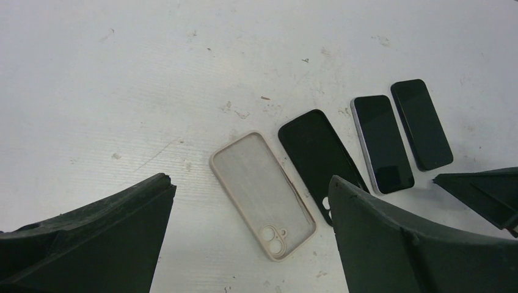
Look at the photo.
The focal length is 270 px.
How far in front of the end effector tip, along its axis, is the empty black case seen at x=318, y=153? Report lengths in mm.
140 mm

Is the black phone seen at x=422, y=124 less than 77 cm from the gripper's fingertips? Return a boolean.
true

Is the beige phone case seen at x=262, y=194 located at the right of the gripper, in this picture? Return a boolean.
true

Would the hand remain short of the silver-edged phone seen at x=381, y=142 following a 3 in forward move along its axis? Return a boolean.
true

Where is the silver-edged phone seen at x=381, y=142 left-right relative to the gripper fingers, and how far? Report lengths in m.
0.18 m right

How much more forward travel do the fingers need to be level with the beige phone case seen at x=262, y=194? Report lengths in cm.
8 cm

